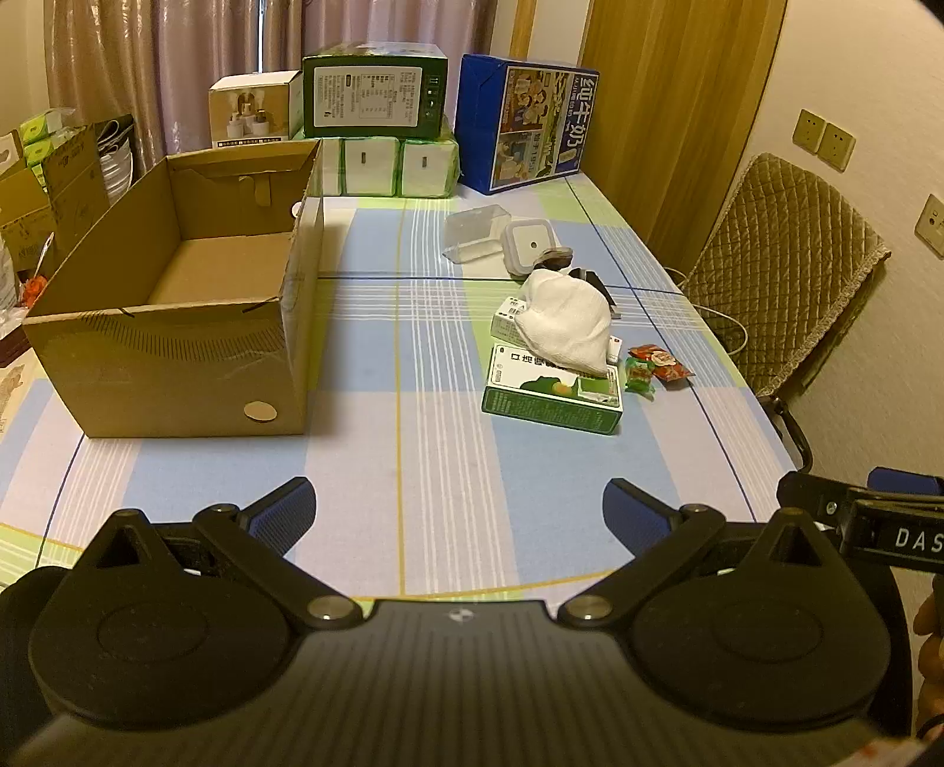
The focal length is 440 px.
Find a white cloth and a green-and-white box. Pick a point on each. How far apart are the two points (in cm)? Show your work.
White cloth: pixel (565, 320), depth ≈ 36.6 cm
Green-and-white box: pixel (525, 387), depth ≈ 35.2 cm
Offset across the image ≈ 6.7 cm
Depth offset = 36.6 - 35.2 = 1.4 cm
Distance = sqrt(offset across the image^2 + depth offset^2) = sqrt(6.7^2 + 1.4^2) = 6.8 cm
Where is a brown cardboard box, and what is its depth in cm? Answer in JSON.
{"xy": [175, 320], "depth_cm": 22.7}
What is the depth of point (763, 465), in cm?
35.6
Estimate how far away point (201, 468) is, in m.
0.291
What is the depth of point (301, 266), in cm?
32.5
